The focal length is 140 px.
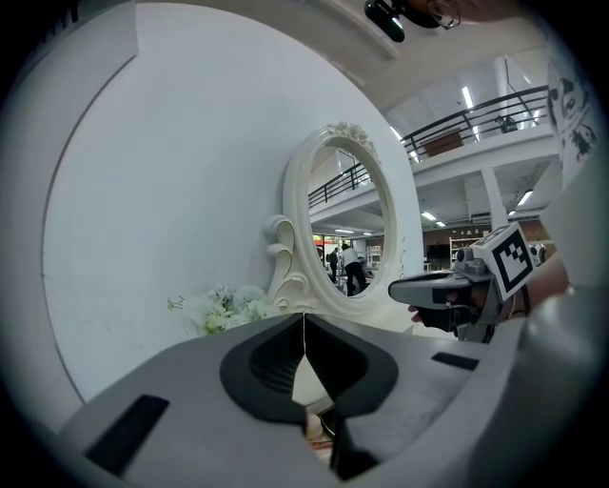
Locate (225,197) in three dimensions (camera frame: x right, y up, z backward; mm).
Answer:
(-172, 105, -293)

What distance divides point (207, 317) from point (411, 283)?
0.880 feet

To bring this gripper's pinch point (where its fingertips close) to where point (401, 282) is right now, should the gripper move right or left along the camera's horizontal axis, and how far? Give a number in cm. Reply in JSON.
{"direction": "right", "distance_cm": 11.9}

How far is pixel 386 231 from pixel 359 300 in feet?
1.187

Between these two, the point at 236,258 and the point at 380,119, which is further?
the point at 380,119

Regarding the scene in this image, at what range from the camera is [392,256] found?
0.554 metres

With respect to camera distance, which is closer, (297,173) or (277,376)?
(277,376)

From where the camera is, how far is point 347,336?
0.070 meters

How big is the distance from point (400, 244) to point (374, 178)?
12.50 inches

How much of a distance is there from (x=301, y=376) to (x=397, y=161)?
1.165 meters

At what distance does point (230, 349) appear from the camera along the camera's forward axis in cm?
5.7

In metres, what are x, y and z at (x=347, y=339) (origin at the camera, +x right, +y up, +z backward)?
(0.024, -0.051, -0.067)

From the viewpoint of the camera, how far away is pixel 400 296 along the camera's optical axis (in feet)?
0.507

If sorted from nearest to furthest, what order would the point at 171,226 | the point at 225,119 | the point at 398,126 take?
the point at 171,226 < the point at 225,119 < the point at 398,126

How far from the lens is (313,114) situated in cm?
41.4

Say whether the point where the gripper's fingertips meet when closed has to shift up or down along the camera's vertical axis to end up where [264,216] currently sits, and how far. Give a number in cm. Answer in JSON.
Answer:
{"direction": "up", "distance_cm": 12.0}

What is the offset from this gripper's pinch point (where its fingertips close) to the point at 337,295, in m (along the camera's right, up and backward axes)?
(0.085, -0.084, -0.254)

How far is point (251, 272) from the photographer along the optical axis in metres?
0.317

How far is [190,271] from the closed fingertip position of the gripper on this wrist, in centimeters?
27.8

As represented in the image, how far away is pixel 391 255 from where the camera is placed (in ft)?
1.831

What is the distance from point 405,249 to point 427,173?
277.8 cm

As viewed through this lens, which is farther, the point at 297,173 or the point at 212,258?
the point at 297,173

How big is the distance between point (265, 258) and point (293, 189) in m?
0.177

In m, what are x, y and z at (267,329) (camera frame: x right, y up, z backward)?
(-0.021, -0.052, -0.079)

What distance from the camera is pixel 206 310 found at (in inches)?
6.61

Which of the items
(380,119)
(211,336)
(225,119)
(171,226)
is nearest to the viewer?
(211,336)

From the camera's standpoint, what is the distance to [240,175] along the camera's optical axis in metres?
0.307
